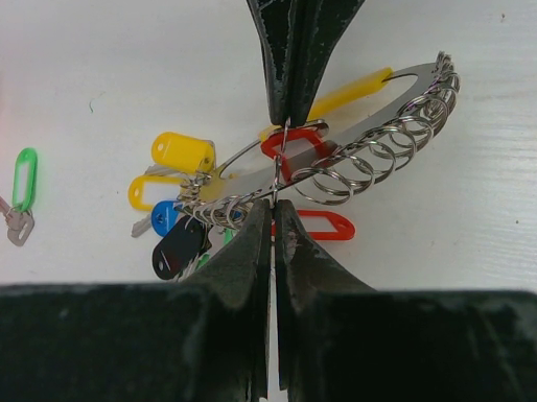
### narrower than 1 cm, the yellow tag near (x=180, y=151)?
no

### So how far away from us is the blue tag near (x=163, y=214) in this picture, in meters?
around 0.243 m

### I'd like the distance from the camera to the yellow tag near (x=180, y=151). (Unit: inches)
around 9.9 in

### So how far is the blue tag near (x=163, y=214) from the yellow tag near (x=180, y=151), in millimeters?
around 39 mm

